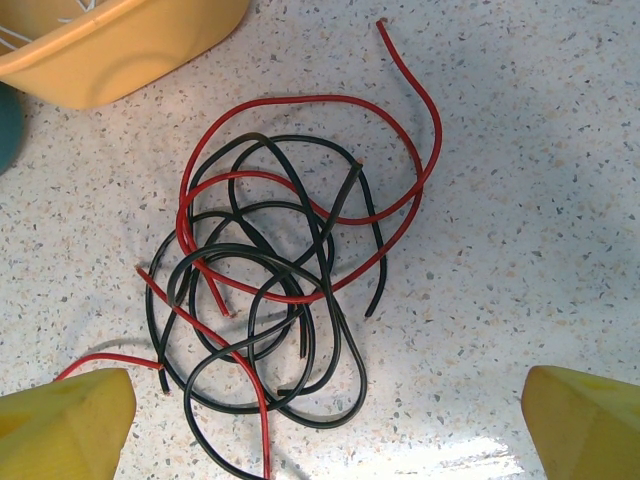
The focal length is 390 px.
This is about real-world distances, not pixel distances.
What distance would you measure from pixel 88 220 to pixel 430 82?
20.4cm

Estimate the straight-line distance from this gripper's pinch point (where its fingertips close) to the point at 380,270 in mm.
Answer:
106

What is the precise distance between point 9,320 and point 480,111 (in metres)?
0.287

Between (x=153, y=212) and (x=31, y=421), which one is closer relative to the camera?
(x=31, y=421)

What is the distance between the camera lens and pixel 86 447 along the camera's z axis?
3.07 inches

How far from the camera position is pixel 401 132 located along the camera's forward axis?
0.195 metres

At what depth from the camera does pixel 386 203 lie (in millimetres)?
197

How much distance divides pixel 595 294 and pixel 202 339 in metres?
0.188

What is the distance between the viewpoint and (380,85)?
0.203 meters

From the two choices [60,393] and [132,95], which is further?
[132,95]

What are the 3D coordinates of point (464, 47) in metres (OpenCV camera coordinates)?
(0.073, -0.100, 0.197)

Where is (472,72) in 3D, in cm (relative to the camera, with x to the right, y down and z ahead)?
(7.6, -8.6, 19.5)

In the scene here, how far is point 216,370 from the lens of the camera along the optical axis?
8.01 inches

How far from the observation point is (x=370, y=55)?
0.673 ft

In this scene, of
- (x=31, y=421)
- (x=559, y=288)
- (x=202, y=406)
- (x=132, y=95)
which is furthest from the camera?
(x=132, y=95)

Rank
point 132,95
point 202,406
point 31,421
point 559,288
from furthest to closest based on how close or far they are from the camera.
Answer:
point 132,95, point 202,406, point 559,288, point 31,421

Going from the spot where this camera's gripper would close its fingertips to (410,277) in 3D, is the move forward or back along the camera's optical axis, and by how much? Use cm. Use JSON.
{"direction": "forward", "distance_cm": 9.8}

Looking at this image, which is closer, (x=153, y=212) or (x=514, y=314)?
(x=514, y=314)

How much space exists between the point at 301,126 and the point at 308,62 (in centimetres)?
3.6

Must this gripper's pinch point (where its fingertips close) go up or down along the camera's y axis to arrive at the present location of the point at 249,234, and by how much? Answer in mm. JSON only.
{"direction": "up", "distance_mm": 39}

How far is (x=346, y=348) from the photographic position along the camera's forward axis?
193mm

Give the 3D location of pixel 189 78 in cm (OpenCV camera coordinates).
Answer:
(-7.5, -9.4, 22.2)

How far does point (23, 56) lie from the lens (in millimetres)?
159

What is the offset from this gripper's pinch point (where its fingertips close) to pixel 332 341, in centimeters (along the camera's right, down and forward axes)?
(0.4, 1.4, 10.2)

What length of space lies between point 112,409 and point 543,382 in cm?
9.6

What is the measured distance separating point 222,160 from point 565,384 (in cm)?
18.6

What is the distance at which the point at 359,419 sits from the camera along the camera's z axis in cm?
18.9
